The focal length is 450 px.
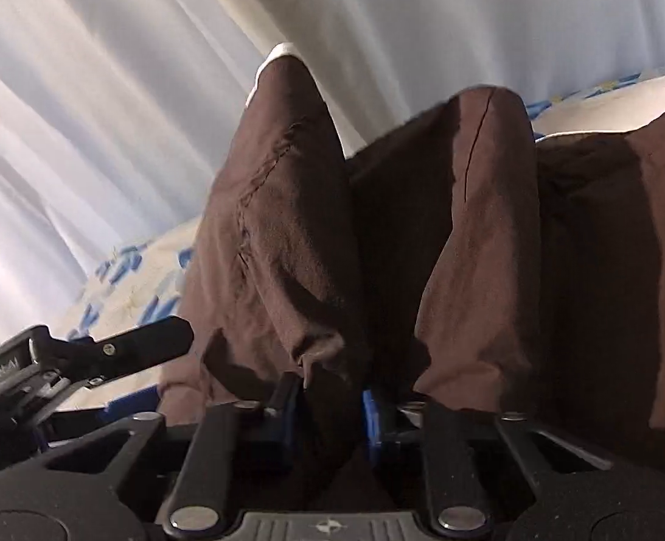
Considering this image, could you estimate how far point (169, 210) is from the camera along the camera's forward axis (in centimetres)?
61.5

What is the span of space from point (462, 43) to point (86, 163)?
0.508 meters

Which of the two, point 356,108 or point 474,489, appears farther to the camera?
point 356,108

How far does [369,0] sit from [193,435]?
0.516 meters

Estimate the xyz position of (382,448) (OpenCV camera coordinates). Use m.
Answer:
(0.010, 0.036, 0.087)

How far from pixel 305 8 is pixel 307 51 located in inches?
2.19

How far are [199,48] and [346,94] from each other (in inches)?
7.61

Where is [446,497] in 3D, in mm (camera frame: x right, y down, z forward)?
(17, 34, 60)

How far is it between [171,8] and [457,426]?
51.8 cm

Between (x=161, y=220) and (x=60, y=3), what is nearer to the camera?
(x=60, y=3)

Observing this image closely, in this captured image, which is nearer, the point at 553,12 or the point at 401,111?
the point at 553,12

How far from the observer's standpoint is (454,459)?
71mm

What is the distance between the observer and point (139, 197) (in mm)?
589

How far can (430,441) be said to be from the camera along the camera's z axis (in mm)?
78

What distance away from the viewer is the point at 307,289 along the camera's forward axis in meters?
0.142

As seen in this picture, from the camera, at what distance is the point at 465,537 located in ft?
0.170

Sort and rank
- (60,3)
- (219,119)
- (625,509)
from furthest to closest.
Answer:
1. (219,119)
2. (60,3)
3. (625,509)

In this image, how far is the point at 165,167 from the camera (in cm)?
56.6

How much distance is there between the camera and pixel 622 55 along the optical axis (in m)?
0.414

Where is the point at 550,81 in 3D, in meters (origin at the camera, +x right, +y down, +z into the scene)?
(0.267, -0.234, 0.477)

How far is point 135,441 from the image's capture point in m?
0.075

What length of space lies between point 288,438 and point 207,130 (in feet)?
1.737

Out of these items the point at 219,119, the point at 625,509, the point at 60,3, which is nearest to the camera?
the point at 625,509
